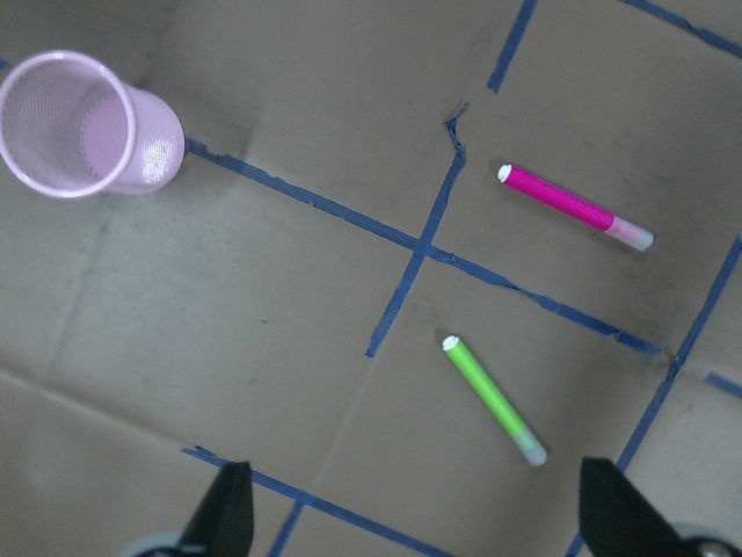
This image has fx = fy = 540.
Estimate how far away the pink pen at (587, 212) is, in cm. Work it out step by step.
True size ≈ 13.7 cm
Edge pixels: (499, 169), (650, 244)
Size in pixels = √((650 − 499)² + (244 − 169)²) = 169 px
Distance = focal length × true size ÷ size in pixels = 540 × 13.7 ÷ 169 = 43.8 cm
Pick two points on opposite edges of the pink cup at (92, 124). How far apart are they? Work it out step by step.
True size ≈ 8.2 cm
Edge pixels: (92, 58), (92, 194)
Size in pixels = 194 − 58 = 136 px
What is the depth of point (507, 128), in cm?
42.7
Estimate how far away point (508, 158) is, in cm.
43.0
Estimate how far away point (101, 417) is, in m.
0.456
